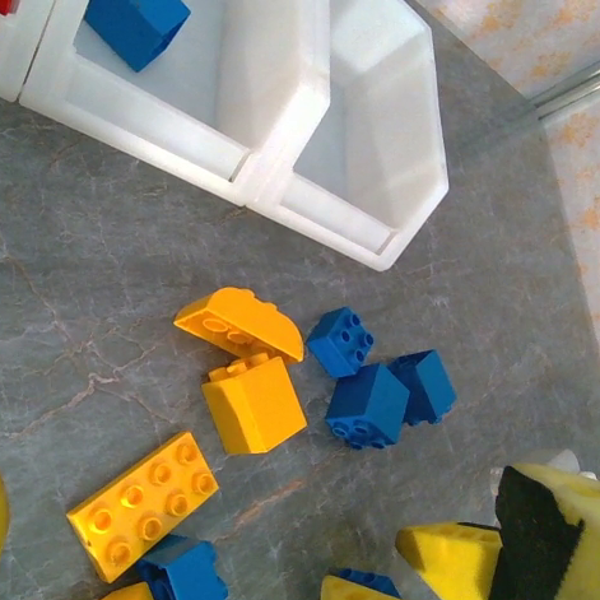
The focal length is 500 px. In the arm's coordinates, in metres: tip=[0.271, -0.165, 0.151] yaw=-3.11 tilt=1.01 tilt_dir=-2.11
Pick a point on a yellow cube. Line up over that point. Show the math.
Yellow cube: pixel (251, 404)
Where the gripper would land: (21, 490)
Offset right in the image ≈ 0.090 m
Offset up in the image ≈ 0.038 m
Image right, in the arm's axes = (cos(yaw), sin(yaw)) = (cos(-3.11), sin(-3.11)) = (-1.000, -0.032)
Image up, in the arm's axes = (-sin(yaw), cos(yaw)) = (0.032, -1.000)
Move = offset right * image right + offset up * image up = 0.090 * (-1.000, -0.032) + 0.038 * (0.032, -1.000) = (-0.089, -0.041) m
Goal = tip + move = (0.271, -0.165) + (-0.089, -0.041) = (0.182, -0.206) m
Length of the move = sqrt((-0.089)^2 + (-0.041)^2) = 0.098 m
Lined up before moving (within 0.02 m)? 0.098 >= 0.02, so no
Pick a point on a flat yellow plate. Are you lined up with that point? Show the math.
Flat yellow plate: pixel (144, 503)
Where the gripper would land: (21, 490)
Offset right in the image ≈ 0.049 m
Offset up in the image ≈ -0.006 m
Image right, in the arm's axes = (cos(yaw), sin(yaw)) = (cos(-3.11), sin(-3.11)) = (-1.000, -0.032)
Image up, in the arm's axes = (-sin(yaw), cos(yaw)) = (0.032, -1.000)
Move = offset right * image right + offset up * image up = 0.049 * (-1.000, -0.032) + (-0.006) * (0.032, -1.000) = (-0.049, 0.004) m
Goal = tip + move = (0.271, -0.165) + (-0.049, 0.004) = (0.222, -0.161) m
Length of the move = sqrt((-0.049)^2 + 0.004^2) = 0.049 m
Lined up (within 0.02 m)? 0.049 >= 0.02, so no
